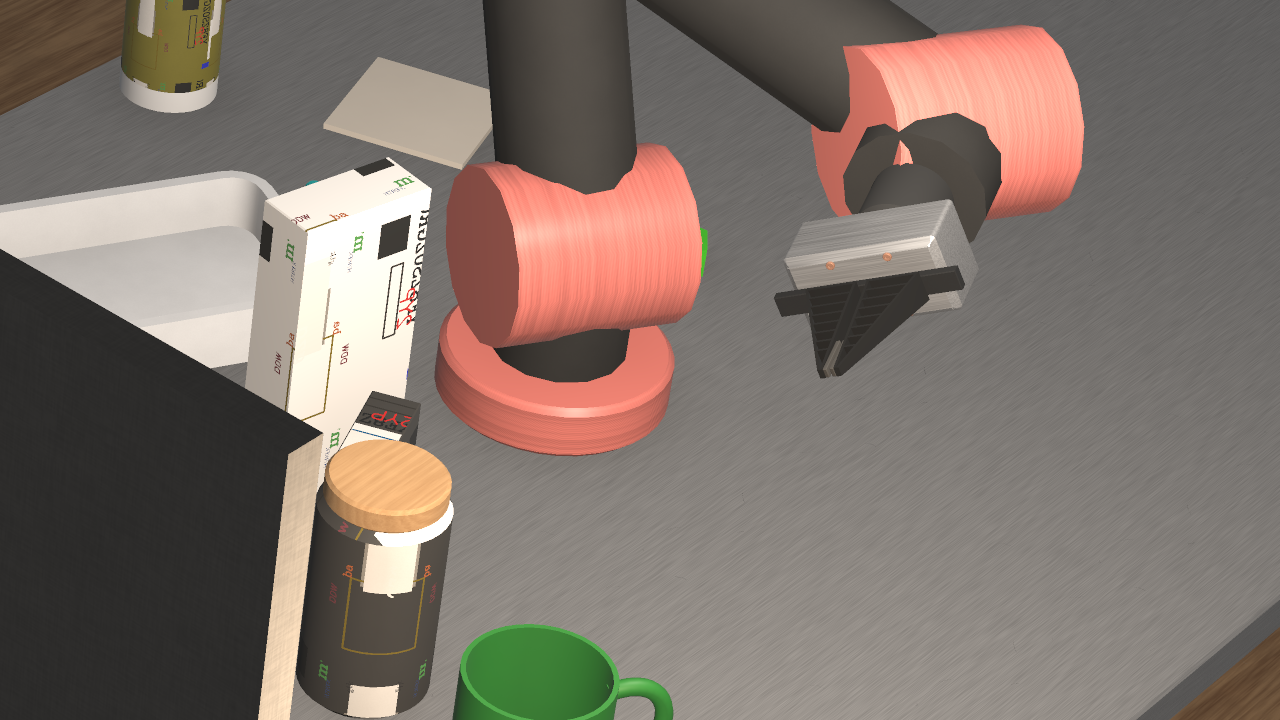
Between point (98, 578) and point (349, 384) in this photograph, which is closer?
point (98, 578)

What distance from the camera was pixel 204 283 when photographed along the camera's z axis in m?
2.87

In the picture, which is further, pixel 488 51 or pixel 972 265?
pixel 488 51

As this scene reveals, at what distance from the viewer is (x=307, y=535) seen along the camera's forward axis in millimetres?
1759

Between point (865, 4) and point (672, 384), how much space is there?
0.31 metres

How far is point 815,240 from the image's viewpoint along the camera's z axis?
100.99 inches

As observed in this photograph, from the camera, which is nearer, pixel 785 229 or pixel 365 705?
pixel 365 705

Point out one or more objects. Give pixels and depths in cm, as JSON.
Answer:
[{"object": "tile", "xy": [415, 113], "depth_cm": 306.4}, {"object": "box", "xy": [338, 296], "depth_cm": 263.5}]

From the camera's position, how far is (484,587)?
2.66 metres

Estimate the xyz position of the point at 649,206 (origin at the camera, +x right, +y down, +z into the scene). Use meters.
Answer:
(0.006, -0.089, 2.736)

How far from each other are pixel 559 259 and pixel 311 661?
309 mm

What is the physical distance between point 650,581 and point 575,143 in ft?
0.85

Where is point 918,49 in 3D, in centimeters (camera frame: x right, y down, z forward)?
(15.6, -17.4, 263.6)

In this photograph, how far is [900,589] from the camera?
2712 mm

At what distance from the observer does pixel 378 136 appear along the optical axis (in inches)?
119.47

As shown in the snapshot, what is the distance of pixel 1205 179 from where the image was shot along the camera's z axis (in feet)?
10.29

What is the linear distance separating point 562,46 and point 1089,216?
19.94 inches

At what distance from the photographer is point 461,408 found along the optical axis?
2.78 m
